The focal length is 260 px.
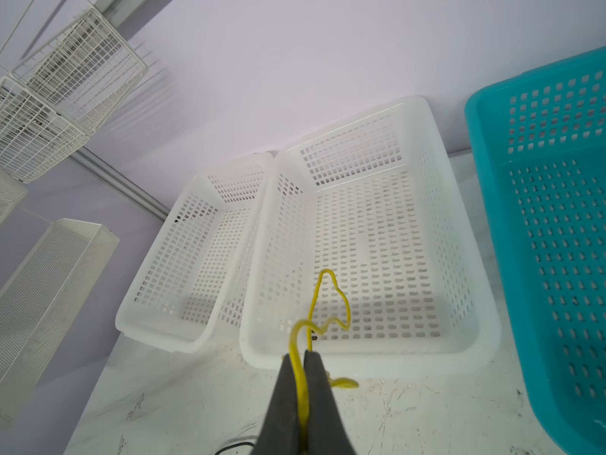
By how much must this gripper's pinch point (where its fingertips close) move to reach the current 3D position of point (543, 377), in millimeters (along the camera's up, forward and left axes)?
(-46, 80, -163)

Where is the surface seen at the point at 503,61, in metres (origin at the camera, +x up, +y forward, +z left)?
(0.197, 0.322, -0.255)

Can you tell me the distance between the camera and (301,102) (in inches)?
16.36

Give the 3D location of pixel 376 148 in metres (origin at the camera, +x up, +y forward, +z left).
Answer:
(0.128, 0.437, -0.126)

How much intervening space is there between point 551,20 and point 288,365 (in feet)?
1.42

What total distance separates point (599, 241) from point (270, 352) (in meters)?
0.38

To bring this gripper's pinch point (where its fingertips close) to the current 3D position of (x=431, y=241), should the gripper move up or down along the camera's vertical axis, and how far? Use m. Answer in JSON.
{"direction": "up", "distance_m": 0.030}

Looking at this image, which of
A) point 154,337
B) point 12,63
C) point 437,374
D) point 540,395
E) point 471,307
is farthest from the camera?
point 12,63

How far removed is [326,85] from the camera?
38.4cm

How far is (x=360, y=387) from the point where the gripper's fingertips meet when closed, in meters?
0.27

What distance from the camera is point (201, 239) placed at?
0.60 meters

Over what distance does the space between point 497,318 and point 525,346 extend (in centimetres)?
2.2

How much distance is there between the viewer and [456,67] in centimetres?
33.6

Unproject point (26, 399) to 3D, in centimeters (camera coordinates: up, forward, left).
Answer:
(-26.4, 42.2, 45.6)

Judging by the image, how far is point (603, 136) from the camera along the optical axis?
31.4cm

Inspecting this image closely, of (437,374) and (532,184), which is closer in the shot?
(437,374)

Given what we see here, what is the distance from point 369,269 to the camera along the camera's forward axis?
38.2cm

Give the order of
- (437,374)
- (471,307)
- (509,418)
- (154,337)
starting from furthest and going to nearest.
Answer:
(154,337) > (509,418) > (471,307) > (437,374)

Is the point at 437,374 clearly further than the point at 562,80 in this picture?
No

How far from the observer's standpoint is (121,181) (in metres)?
0.68

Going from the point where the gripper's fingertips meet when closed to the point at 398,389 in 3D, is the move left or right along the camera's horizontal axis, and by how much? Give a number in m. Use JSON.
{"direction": "right", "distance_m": 0.112}

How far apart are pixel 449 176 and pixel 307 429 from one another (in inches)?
11.27

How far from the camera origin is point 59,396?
21.60 inches

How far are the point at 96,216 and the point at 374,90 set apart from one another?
2.308 feet

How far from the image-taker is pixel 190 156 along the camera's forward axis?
1.878 ft

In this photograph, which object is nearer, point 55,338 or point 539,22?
point 539,22

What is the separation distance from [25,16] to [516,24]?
26.74 inches
